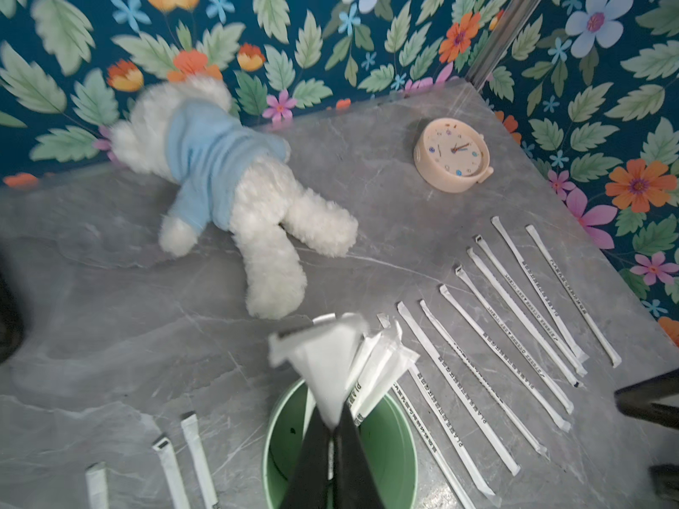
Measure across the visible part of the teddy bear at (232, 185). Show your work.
Physical size ~ 19.6 cm
Endpoints: (170, 253), (279, 136)
Size in the image = sqrt((279 - 170)**2 + (253 - 136)**2) = 160 px
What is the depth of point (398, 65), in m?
0.527
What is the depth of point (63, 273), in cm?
33.6
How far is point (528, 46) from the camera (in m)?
0.568
